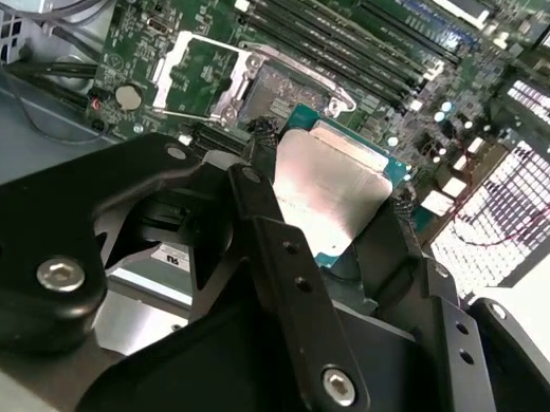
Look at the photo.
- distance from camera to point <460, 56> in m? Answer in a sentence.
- Point <460, 56> sits about 0.311 m away.
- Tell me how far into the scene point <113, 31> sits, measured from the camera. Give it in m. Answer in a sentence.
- I'd estimate 0.322 m.
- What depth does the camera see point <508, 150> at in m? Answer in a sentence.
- It's roughly 0.311 m from the lens.
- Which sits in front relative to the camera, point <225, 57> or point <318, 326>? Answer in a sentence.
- The closer one is point <318, 326>.
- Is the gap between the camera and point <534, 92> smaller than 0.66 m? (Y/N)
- Y
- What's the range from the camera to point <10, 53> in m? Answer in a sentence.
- It's about 0.333 m away.
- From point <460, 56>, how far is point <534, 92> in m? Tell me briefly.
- Roughly 0.061 m in a straight line.
